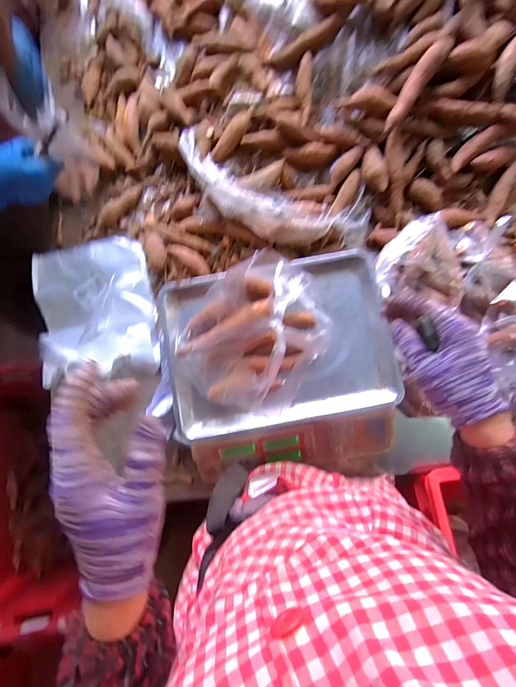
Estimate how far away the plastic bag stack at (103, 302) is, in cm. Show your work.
Edge pixels: (93, 240), (110, 376)
Physical span ≈ 25.0 cm
Span in the image = √((110 - 93)² + (376 - 240)²) = 137 px
Focal length ≈ 340 px
Depth = focal length × physical span / span in the image = 340 × 25.0 / 137 = 62.0 cm
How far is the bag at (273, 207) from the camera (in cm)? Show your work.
Edge pixels: (179, 150), (368, 224)
Physical span ≈ 36.4 cm
Span in the image = √((368 - 179)² + (224 - 150)²) = 203 px
Depth = focal length × physical span / span in the image = 340 × 36.4 / 203 = 61.0 cm
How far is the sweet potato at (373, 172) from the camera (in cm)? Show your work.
Edge pixels: (372, 146), (378, 192)
Physical span ≈ 8.5 cm
Span in the image = √((378 - 372)² + (192 - 146)²) = 46 px
Depth = focal length × physical span / span in the image = 340 × 8.5 / 46 = 62.8 cm
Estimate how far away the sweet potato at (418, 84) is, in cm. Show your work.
Edge pixels: (450, 35), (384, 131)
Physical span ≈ 19.9 cm
Span in the image = √((450 - 384)² + (131 - 35)²) = 116 px
Depth = focal length × physical span / span in the image = 340 × 19.9 / 116 = 58.3 cm
